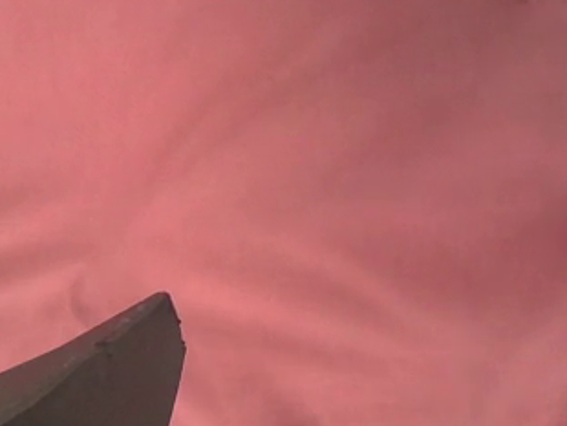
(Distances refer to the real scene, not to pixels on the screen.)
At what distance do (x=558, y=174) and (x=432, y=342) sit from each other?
81 millimetres

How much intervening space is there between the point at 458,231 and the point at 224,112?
0.310 ft

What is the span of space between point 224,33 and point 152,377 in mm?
150

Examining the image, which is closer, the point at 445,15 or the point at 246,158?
the point at 445,15

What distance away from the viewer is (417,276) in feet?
0.833

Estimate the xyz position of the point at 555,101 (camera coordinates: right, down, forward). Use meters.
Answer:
(0.085, -0.035, 0.212)

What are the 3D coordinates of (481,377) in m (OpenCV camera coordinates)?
(0.074, 0.062, 0.258)

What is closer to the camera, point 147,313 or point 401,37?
point 147,313

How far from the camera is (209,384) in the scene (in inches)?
12.43

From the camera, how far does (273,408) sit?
306 mm

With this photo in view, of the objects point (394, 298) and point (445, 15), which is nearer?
point (445, 15)

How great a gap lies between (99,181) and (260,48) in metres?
0.093

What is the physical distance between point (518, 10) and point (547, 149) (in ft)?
0.146

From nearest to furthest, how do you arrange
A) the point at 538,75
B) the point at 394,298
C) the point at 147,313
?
the point at 147,313
the point at 538,75
the point at 394,298

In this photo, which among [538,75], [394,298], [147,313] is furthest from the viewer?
[394,298]

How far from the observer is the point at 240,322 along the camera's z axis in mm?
296

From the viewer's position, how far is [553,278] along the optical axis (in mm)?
233

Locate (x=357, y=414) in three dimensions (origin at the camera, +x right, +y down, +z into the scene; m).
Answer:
(0.031, 0.082, 0.289)

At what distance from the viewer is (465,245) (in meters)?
0.241

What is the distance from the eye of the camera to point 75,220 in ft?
1.023

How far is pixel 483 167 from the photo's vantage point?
0.751 ft

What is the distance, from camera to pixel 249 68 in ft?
0.829

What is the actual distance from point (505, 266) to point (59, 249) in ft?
0.628
